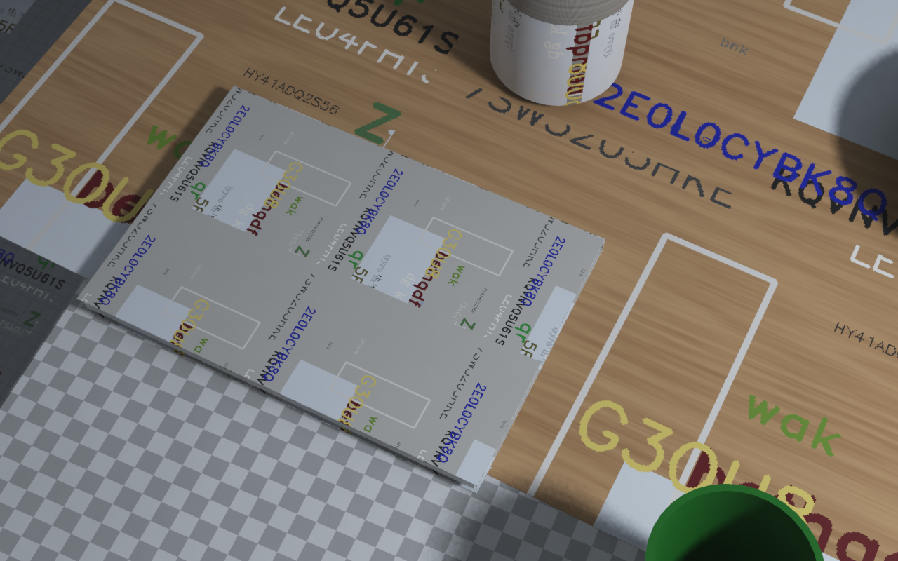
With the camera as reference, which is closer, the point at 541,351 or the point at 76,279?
the point at 541,351

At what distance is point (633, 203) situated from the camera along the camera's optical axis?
69.3 centimetres

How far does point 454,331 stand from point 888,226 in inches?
9.22

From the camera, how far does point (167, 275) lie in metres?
0.66

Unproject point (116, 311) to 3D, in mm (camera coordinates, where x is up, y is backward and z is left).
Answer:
(-15, -645, 161)

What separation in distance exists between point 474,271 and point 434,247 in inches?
0.95

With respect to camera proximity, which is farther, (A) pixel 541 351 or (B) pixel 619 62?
(B) pixel 619 62

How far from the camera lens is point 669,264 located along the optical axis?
67.4cm

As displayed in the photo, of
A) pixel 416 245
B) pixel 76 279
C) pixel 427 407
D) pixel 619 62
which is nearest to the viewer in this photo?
pixel 427 407

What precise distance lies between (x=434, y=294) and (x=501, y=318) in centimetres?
3.5

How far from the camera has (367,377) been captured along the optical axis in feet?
2.06

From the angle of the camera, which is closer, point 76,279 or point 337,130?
point 337,130

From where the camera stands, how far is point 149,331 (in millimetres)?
640

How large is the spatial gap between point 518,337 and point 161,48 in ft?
0.88

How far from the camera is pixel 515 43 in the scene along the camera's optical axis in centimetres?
68.8

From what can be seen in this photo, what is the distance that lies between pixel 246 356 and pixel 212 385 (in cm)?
2.2

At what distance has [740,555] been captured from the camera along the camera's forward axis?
0.56 meters

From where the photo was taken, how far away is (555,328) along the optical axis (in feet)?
2.11

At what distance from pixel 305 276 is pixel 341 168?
6.7 centimetres

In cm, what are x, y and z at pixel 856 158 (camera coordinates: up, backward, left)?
(6.5, -70.9, -21.7)

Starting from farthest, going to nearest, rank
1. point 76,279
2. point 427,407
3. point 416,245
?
point 76,279
point 416,245
point 427,407

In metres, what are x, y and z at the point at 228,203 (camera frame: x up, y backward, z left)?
(0.039, -0.678, 0.112)

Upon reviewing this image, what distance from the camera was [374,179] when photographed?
686 millimetres
